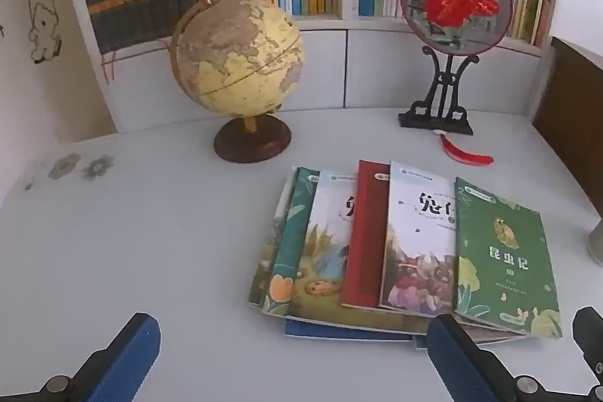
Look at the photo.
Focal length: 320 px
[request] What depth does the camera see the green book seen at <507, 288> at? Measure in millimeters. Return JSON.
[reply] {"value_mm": 312}
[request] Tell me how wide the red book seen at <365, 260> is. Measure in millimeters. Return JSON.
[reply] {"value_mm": 40}
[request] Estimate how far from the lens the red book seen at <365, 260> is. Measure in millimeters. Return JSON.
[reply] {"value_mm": 343}
